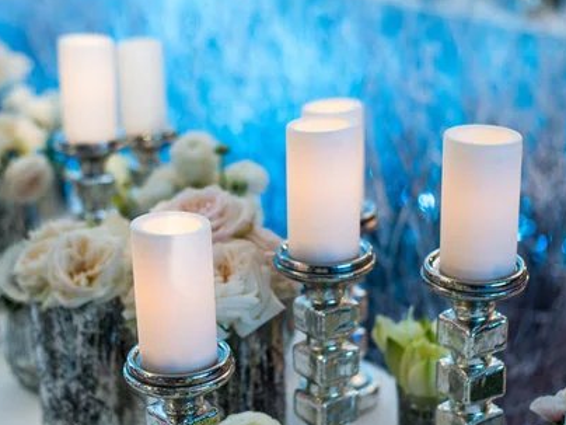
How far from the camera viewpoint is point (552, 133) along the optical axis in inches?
67.8

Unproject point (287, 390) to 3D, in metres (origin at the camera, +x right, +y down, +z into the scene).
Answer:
(0.01, 0.21, 1.18)

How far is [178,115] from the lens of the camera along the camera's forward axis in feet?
8.46

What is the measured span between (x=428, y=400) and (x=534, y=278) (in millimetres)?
678

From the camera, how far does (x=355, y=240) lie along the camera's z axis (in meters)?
0.92

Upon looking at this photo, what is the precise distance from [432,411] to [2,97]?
1.28m

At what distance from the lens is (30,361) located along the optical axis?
46.7 inches

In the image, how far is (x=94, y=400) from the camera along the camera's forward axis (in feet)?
3.43

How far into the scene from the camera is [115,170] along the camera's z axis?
1483 mm

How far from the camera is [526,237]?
5.43 ft

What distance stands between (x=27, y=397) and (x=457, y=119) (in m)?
0.99

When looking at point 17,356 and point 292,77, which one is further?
point 292,77

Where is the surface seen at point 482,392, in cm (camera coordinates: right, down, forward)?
(18, 16, 89)

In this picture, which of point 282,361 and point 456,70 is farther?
point 456,70

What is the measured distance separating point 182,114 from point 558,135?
111 centimetres

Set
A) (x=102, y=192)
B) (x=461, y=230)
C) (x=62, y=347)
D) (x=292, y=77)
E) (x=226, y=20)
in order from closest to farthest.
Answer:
(x=461, y=230) < (x=62, y=347) < (x=102, y=192) < (x=292, y=77) < (x=226, y=20)

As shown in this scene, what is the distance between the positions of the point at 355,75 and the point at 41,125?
2.43 feet

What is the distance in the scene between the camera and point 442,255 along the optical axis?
88cm

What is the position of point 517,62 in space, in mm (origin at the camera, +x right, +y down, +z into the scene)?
(447, -286, 1939)

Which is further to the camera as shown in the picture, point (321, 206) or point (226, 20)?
point (226, 20)

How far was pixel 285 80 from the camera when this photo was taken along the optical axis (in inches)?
91.1

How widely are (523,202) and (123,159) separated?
67cm

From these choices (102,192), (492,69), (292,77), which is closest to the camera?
(102,192)
